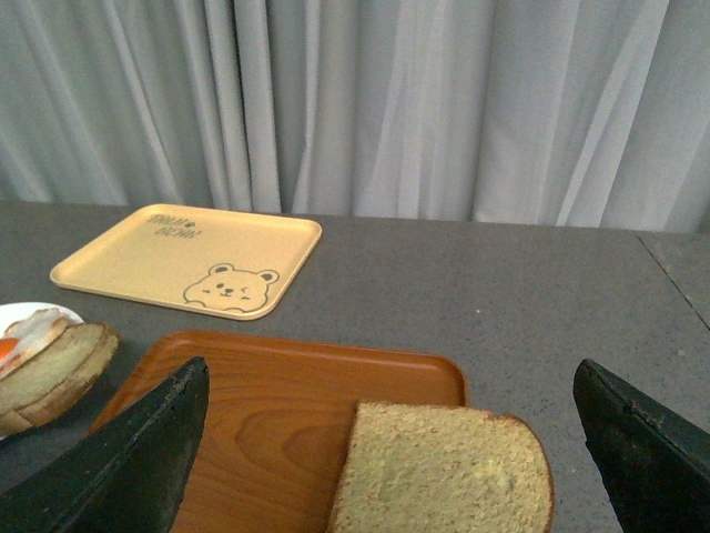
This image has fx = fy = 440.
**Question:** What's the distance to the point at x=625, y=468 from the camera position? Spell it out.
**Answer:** eight centimetres

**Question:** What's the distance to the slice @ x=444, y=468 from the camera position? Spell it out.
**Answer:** thirty-two centimetres

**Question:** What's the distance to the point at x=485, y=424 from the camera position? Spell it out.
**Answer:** thirty-four centimetres

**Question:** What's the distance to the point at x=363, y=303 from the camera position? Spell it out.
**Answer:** fifty-two centimetres

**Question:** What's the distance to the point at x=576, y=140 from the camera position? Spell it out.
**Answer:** fifty-seven centimetres

